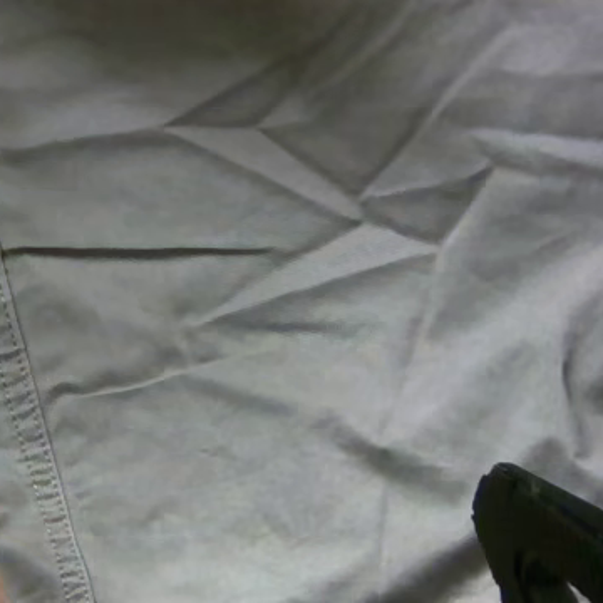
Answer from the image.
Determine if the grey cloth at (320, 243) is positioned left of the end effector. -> Nope
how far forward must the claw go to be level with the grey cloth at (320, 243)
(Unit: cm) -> 10.5 cm
